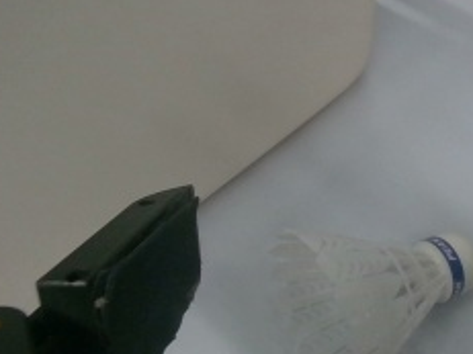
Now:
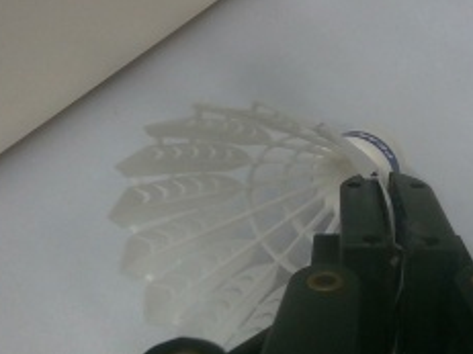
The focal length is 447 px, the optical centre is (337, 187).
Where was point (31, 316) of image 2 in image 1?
out of view
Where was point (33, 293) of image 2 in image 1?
[175, 345]
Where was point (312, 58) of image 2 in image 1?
[385, 161]
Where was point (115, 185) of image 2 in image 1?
[234, 262]
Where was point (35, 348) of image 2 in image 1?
out of view
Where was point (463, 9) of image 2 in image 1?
out of view
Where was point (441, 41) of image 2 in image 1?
out of view
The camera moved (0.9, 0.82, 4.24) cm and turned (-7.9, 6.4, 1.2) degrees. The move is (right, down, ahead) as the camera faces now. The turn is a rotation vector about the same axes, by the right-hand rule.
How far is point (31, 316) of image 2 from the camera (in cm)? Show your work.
Same point in image 1: out of view, so can't triangulate
Estimated depth ≈ 13.3 cm
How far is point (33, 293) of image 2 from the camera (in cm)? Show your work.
Same point in image 1: (175, 345)
Lens distortion: small
Without the rotation = (175, 345) rotated by (7.9, -6.4, -1.2) degrees = (126, 288)
Shift in x = 126 - 33 = 93 px
Pixels from centre = 126 - 337 = -211 px
Depth = (focal length · move right - pixels from centre · move ahead) / shift = (447 · 0.9 - (-211) · 4.24) / 93 = (402.3 - (-894.64)) / 93 = 1296.94 / 93 = 13.9 cm
